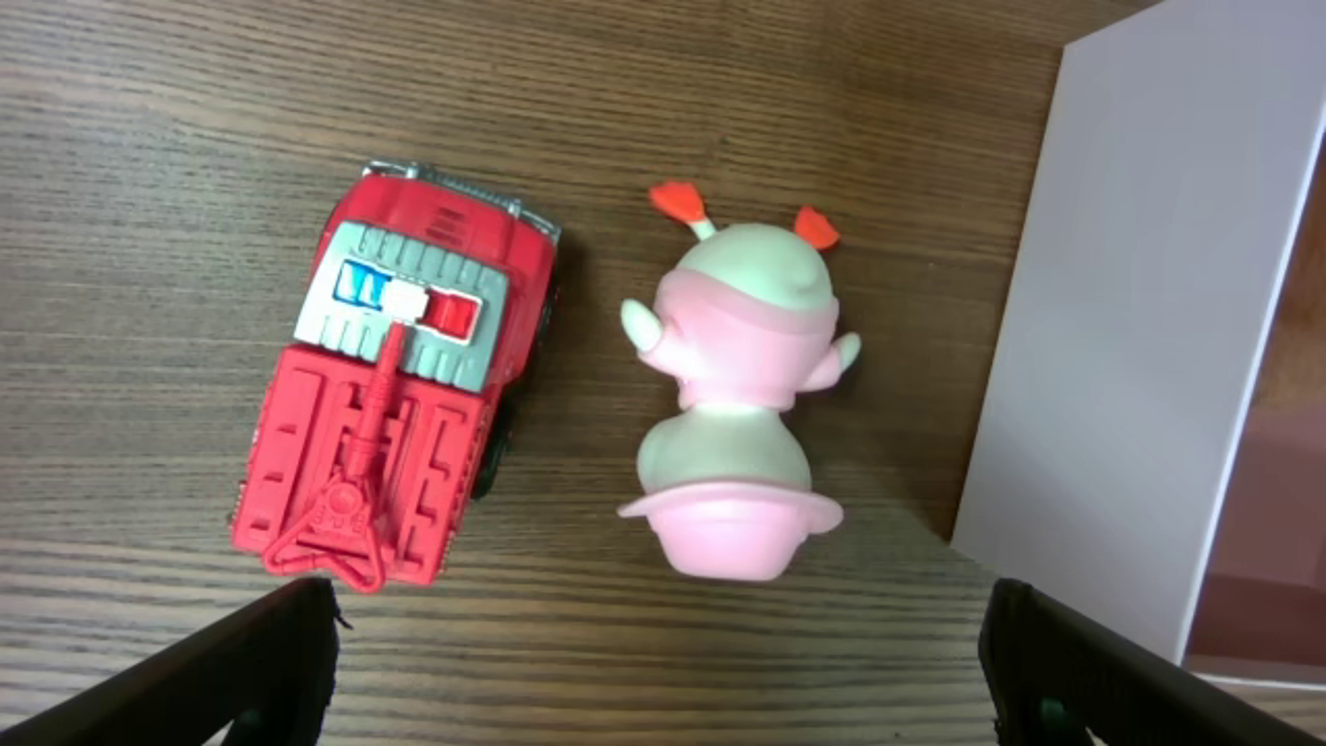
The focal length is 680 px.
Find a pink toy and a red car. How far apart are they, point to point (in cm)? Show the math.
Pink toy: at (734, 332), depth ≈ 18.6 cm
Red car: at (384, 421), depth ≈ 14.5 cm
Gap in the image plane ≈ 8.3 cm
Depth gap = 18.6 − 14.5 = 4.1 cm
Straight-line distance = √(gap in the image plane² + depth gap²) = √(8.3² + 4.1²) = 9.3 cm
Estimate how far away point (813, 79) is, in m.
0.226
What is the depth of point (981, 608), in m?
0.265
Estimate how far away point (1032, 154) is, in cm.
24.6
